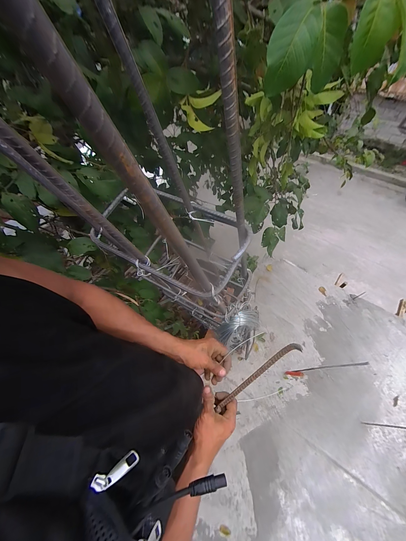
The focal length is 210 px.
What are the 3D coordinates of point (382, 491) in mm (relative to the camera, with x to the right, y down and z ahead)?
(1460, 1797, 1717)

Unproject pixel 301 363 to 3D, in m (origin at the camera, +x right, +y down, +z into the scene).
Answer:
(1.002, 0.946, 2.155)

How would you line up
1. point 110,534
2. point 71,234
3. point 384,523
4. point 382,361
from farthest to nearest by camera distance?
point 382,361 > point 384,523 > point 71,234 > point 110,534

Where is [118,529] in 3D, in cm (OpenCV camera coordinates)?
(-6.4, 19.7, 16.0)

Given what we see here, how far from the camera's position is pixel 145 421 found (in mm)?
262

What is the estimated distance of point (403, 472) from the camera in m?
1.775

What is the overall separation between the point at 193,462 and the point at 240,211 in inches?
16.50

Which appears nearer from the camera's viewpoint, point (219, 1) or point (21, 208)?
point (219, 1)

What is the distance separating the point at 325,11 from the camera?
31.0 cm

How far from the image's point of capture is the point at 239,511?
5.662 feet

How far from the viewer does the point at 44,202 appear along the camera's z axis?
619 mm

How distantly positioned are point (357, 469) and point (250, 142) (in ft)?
8.610

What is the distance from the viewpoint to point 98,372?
0.234m

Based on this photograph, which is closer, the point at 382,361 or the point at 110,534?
the point at 110,534

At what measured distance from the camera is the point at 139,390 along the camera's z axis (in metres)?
0.282

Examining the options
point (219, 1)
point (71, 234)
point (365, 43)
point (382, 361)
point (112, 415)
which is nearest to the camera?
point (219, 1)

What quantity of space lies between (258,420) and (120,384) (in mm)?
2190

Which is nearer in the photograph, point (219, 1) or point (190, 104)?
point (219, 1)

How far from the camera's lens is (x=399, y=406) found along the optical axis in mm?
1946

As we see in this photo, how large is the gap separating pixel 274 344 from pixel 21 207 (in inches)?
89.70

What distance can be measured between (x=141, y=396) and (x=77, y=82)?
12.31 inches

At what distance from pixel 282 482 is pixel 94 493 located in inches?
94.97

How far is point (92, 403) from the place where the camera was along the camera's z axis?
214mm
